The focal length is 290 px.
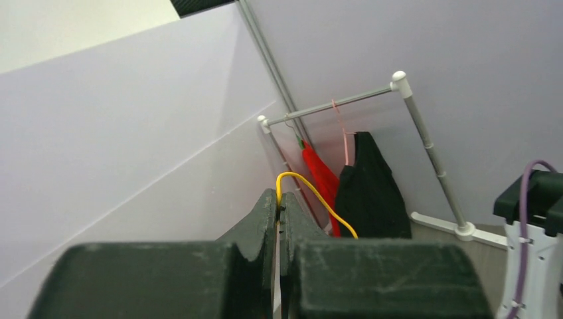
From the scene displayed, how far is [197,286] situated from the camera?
0.104 ft

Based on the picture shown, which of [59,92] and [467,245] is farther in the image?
[467,245]

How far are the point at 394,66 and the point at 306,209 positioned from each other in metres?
0.601

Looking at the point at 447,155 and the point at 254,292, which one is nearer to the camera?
the point at 254,292

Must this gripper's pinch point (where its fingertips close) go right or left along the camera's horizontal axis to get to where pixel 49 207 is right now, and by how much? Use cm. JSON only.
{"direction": "left", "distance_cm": 48.9}

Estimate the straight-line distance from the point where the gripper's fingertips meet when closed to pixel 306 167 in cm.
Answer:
101.7

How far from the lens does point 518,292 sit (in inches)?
15.86

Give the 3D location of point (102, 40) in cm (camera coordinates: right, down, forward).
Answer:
(-49.7, -33.7, 79.0)

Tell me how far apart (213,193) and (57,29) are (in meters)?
0.584

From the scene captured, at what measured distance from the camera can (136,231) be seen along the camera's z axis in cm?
71.2

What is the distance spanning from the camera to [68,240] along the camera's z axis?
61.8 centimetres

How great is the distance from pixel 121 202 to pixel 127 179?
0.056m

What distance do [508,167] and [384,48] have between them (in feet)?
1.572

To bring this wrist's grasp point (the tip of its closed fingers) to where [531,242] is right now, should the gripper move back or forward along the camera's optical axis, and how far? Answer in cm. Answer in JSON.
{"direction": "forward", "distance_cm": 24.0}

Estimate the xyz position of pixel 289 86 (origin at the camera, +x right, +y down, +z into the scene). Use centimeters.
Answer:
(3.2, -28.1, 108.1)

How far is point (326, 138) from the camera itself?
1.115 metres

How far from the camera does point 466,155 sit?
838 millimetres

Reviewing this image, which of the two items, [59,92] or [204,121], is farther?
[204,121]

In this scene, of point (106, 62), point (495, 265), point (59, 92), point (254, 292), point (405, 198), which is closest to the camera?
point (254, 292)

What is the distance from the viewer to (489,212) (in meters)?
0.877

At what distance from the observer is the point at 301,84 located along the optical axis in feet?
3.422

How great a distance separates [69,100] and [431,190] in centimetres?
106.6

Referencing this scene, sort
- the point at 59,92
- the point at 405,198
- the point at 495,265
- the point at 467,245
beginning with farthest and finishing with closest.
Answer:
the point at 405,198, the point at 467,245, the point at 495,265, the point at 59,92

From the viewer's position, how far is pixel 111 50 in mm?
707

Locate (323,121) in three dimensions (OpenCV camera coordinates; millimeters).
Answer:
(159, -150, 1076)

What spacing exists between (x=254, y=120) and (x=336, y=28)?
39.2 cm

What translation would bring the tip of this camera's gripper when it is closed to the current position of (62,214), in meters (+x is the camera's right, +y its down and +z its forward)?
(-0.472, 0.098, 0.464)
